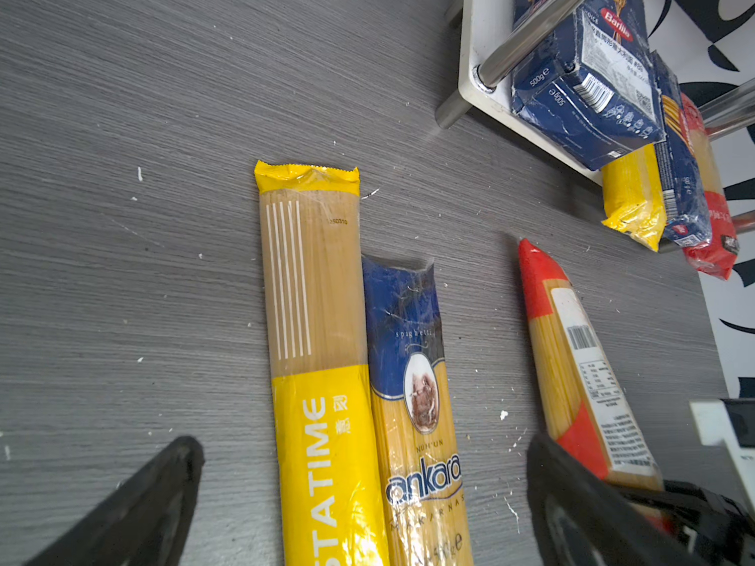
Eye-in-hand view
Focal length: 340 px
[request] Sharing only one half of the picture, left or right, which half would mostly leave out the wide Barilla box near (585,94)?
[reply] left
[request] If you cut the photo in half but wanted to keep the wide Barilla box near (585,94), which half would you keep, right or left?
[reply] right
